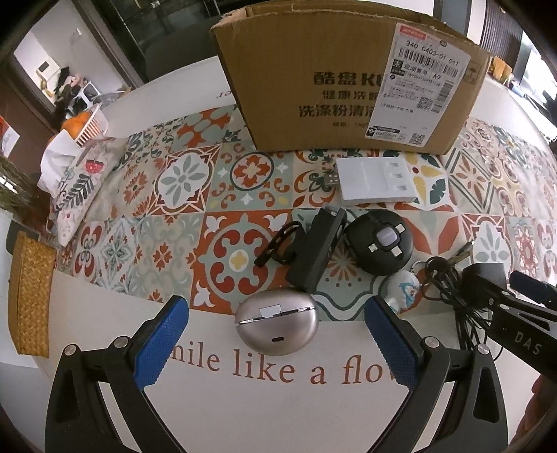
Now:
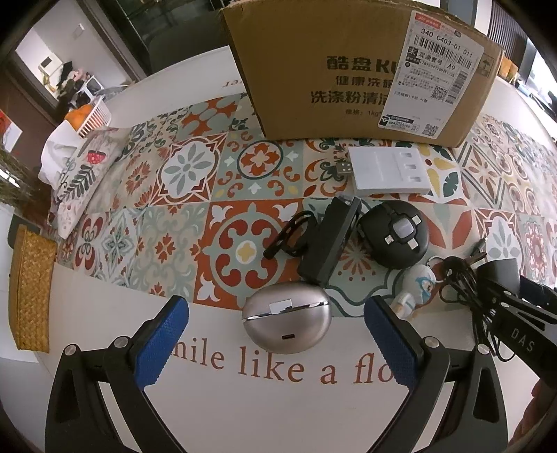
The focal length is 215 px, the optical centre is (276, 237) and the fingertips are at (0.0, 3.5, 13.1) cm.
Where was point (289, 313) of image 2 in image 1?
[279, 317]
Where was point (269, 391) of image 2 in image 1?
[262, 391]
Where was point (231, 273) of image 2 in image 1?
[225, 280]
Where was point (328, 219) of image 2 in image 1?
[315, 228]
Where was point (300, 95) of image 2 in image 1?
[289, 109]
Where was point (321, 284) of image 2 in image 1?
[309, 290]
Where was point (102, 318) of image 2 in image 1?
[102, 323]
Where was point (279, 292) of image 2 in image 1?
[269, 298]
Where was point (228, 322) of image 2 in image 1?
[222, 326]
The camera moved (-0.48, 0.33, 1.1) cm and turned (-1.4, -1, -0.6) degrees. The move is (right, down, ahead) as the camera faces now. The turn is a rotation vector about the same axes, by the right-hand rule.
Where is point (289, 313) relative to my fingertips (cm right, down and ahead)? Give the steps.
Same point in image 1: (279, 317)
Lens distortion: small
Without the rotation = (279, 317) rotated by (1.4, 1, 0.6) degrees = (282, 311)
Disparity in x = 282 − 289 = -7 px, too small to triangulate
Depth ≈ 13.2 cm
Right of the camera ≈ 0.8 cm
Down from the camera ≈ 4.9 cm
Offset = (right, down, depth) − fingertips = (0.8, 4.9, 13.2) − (0.0, 3.5, 13.1) = (0.8, 1.4, 0.1) cm
Between the fingers? maybe
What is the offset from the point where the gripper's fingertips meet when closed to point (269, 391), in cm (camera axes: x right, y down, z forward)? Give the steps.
Same point in image 1: (262, 391)
Lens distortion: too large to triangulate
Depth ≈ 14.1 cm
Right of the camera ≈ -0.6 cm
Down from the camera ≈ 12.5 cm
Offset = (right, down, depth) − fingertips = (-0.6, 12.5, 14.1) − (0.0, 3.5, 13.1) = (-0.6, 9.0, 1.0) cm
Between the fingers? no
